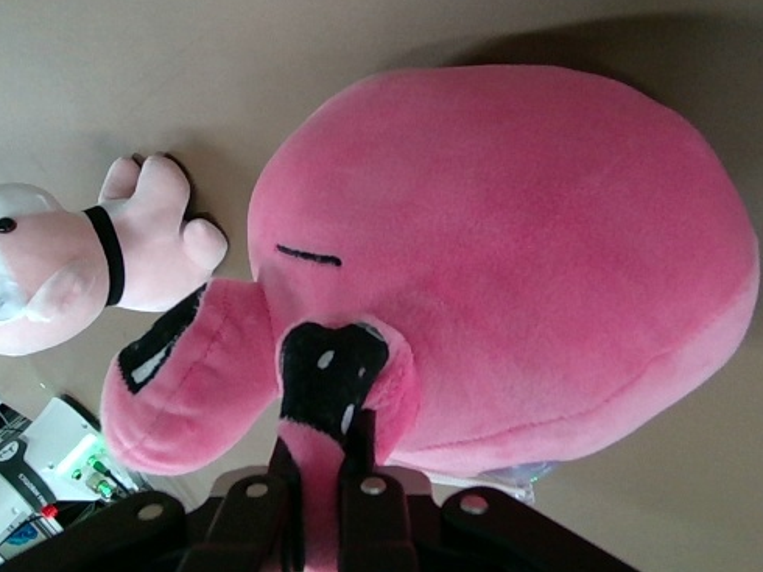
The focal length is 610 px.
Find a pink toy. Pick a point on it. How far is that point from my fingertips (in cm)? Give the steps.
Where the fingertips would meet: at (330, 438), depth ≈ 16.4 cm
Pink toy: at (506, 254), depth ≈ 17.6 cm
Ahead = object depth − fingertip depth = 17.6 − 16.4 = 1.2 cm
Right of the fingertips ≈ 5.1 cm
Down from the fingertips ≈ -4.9 cm
Total distance = √(ahead² + right² + down²) = √(1.2² + 5.1² + (-4.9)²) = 7.2 cm
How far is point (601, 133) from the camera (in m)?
0.201
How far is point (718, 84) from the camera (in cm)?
21.6
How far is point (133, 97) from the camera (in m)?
0.429
